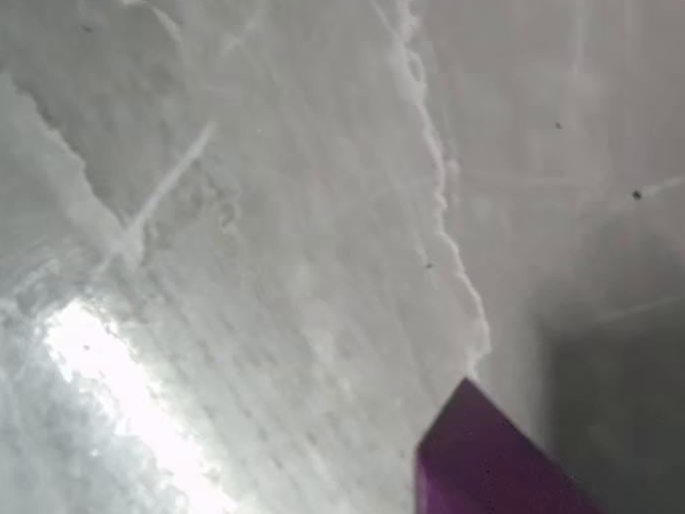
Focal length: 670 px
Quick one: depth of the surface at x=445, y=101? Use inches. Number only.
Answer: 4.4
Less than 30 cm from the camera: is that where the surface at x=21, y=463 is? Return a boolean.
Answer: true
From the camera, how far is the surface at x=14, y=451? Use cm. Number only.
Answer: 13.8
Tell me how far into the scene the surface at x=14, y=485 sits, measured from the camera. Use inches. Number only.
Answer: 5.4
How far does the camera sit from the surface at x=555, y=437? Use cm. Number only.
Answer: 10.8
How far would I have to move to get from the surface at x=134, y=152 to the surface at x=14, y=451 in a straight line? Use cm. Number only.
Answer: 5.1
